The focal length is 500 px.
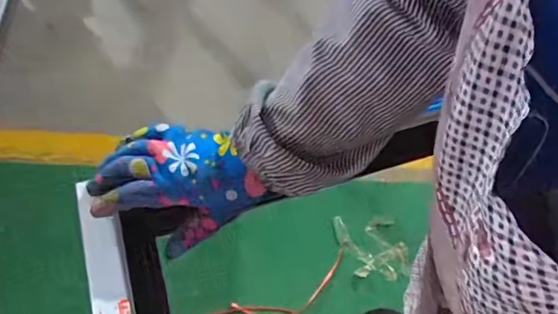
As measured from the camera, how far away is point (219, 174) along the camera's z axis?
0.44 metres

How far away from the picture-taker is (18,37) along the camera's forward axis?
1395 millimetres

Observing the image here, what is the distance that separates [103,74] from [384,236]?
38.11 inches

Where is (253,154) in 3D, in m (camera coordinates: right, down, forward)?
(-0.019, -0.002, 0.425)

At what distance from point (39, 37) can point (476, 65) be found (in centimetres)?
143.0

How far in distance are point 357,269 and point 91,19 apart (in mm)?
1047

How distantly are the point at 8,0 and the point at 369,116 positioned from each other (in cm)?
133.1

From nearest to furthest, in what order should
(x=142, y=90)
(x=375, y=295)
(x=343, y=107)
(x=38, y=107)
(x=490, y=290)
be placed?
(x=490, y=290) → (x=343, y=107) → (x=375, y=295) → (x=38, y=107) → (x=142, y=90)

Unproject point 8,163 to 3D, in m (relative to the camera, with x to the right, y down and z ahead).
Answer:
(-0.667, 0.017, 1.346)

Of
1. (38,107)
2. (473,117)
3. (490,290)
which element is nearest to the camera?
(490,290)

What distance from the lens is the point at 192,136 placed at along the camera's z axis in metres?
0.46

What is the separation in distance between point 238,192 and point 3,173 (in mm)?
1120

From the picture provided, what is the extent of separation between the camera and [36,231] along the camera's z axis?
53.13 inches

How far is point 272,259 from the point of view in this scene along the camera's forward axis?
1.29m

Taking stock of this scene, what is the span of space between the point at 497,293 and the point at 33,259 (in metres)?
1.37

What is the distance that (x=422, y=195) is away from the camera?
4.202 feet

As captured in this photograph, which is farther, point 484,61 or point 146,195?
point 146,195

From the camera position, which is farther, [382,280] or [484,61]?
[382,280]

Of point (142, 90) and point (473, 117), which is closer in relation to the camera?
point (473, 117)

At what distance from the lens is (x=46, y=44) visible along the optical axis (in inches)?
56.84

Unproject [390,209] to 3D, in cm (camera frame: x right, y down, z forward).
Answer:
(29.2, 13.6, 128.4)

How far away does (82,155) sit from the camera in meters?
1.45

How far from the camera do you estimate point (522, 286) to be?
0.627ft
